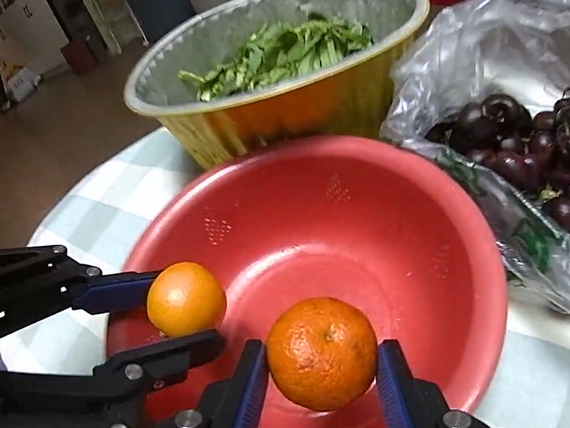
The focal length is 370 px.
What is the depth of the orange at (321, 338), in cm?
12.4
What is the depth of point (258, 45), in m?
0.30
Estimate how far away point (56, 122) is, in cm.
189.5
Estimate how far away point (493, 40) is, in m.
0.19
